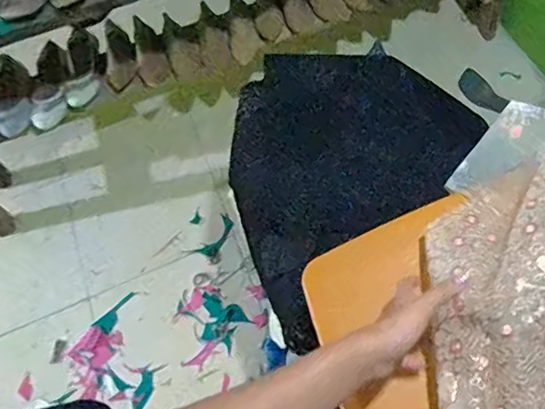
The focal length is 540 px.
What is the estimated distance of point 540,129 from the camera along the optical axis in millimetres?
610

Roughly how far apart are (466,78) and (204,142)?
2.897ft

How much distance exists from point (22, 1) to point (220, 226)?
2.243 ft

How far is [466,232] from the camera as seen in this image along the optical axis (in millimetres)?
577

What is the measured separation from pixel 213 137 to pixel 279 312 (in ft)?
3.515

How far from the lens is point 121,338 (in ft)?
4.854

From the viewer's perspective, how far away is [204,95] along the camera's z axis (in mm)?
1774

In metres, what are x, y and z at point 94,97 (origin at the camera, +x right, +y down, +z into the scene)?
(-0.442, -0.276, 1.532)

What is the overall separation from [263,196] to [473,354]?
587 millimetres

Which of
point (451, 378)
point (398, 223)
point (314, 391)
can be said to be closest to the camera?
point (314, 391)

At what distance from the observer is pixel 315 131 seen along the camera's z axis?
0.969 metres

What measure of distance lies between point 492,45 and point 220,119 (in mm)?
911

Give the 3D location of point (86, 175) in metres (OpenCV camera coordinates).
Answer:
(-0.508, -0.083, 1.688)

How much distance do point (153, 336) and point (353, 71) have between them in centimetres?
87.8

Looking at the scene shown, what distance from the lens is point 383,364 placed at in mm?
464

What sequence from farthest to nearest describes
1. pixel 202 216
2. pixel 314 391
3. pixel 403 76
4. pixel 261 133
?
1. pixel 202 216
2. pixel 261 133
3. pixel 403 76
4. pixel 314 391

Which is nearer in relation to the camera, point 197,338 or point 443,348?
point 443,348

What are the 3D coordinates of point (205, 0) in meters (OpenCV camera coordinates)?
(-0.175, -0.571, 1.592)

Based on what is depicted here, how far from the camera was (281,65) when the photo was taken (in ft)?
3.227

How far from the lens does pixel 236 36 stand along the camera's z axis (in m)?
1.636

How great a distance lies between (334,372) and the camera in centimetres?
45.1

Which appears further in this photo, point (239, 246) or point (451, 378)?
point (239, 246)

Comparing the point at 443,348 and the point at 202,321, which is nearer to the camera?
the point at 443,348
